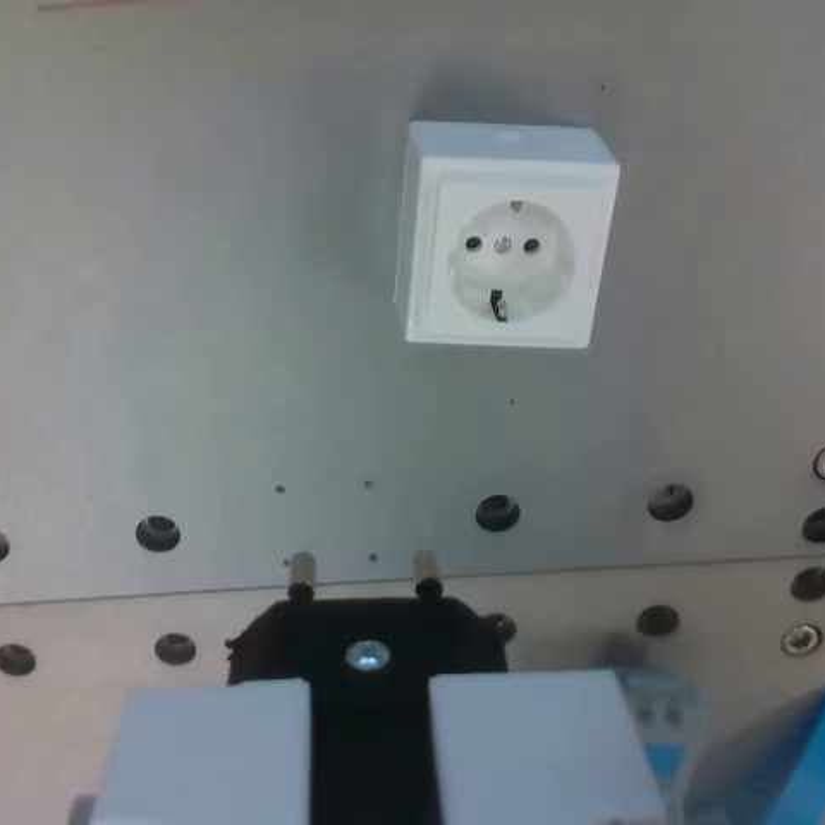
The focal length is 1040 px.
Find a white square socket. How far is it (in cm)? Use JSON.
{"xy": [506, 205], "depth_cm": 31.8}
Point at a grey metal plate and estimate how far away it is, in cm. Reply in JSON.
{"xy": [93, 239], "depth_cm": 36.6}
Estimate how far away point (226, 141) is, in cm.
35.1
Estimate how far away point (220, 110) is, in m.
0.346
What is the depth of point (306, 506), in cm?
41.7
